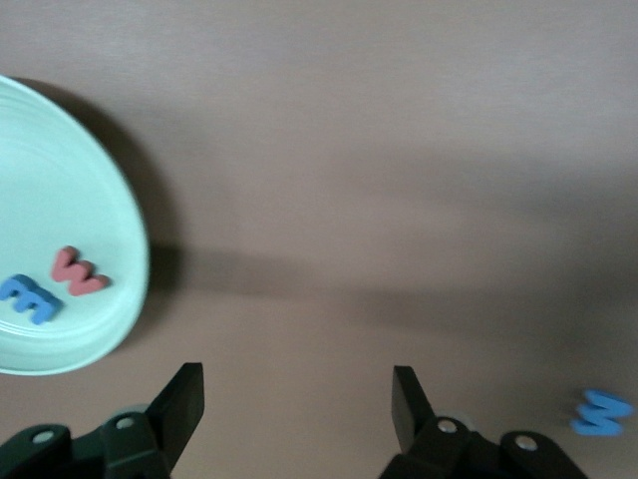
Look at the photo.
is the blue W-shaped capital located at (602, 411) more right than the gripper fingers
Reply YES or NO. YES
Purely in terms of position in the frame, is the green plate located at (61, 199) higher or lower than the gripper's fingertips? Higher
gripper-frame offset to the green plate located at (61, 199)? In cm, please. Left: 16.1 cm, up: 8.4 cm, forward: 9.4 cm
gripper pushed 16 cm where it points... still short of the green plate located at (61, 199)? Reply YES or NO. NO
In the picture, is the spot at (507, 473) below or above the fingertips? Below
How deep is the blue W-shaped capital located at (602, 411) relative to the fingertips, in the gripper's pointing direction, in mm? Around 123 mm
